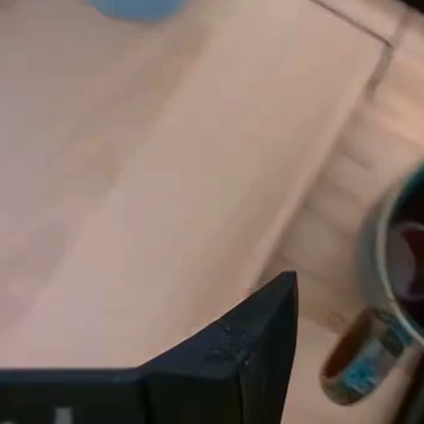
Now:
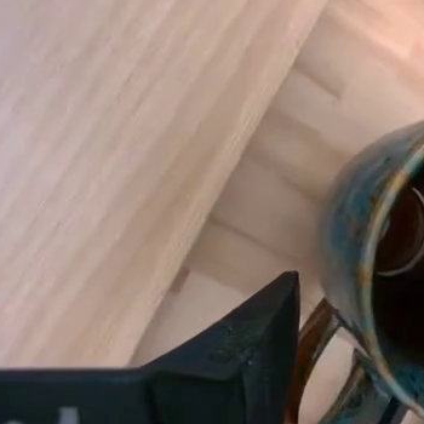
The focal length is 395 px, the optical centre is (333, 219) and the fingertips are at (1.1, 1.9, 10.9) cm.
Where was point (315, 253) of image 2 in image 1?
[354, 277]
